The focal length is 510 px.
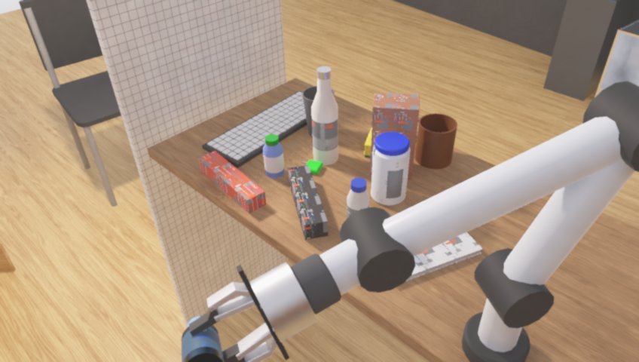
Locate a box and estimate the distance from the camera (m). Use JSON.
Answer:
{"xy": [233, 182], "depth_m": 1.101}

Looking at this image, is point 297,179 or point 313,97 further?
point 313,97

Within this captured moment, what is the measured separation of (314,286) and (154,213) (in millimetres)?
973

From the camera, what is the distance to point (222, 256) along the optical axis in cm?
176.1

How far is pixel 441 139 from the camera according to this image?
1130 millimetres

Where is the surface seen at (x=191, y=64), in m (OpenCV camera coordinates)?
(-0.338, -0.306, 1.338)

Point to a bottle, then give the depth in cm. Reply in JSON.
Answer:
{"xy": [201, 345], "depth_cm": 57.1}

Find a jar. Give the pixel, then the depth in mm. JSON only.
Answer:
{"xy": [389, 168], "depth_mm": 1018}

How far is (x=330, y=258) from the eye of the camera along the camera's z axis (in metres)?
0.629

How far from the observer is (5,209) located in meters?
2.367

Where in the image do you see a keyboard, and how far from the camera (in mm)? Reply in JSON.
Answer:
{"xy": [255, 129], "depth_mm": 1305}

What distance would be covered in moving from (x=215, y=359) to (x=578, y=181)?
470mm

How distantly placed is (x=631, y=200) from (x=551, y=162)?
208.1 centimetres

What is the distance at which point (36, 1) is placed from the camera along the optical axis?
6.937 feet

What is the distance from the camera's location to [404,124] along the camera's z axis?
106.8 cm

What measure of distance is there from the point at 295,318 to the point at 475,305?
16.00 inches

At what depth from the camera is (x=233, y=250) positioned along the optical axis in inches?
70.44

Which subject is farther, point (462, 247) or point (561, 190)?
point (462, 247)

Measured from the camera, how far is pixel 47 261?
209.8 centimetres

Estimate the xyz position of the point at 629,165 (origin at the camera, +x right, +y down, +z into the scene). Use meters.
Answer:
(0.346, -0.017, 0.567)

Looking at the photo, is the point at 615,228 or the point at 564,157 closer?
the point at 564,157
